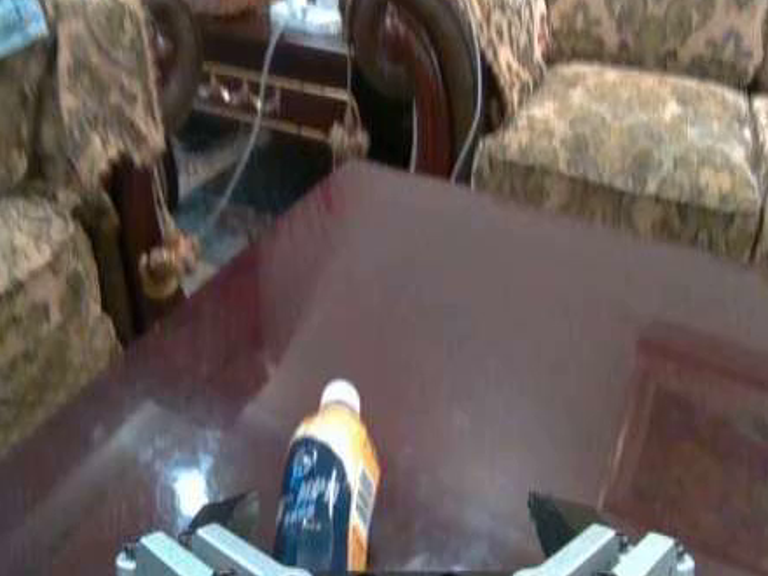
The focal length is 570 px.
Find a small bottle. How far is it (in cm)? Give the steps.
Pixel: (330, 482)
Opposite edges: (286, 469), (377, 483)
Span in the image = sqrt((377 - 286)^2 + (483 - 469)^2) = 92 px
True span: about 5.8 cm
Depth = focal length * true span / span in the image = 570 * 5.8 / 92 = 35.9 cm
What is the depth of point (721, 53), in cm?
138.9
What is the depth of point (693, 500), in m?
0.42
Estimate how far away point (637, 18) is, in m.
1.45
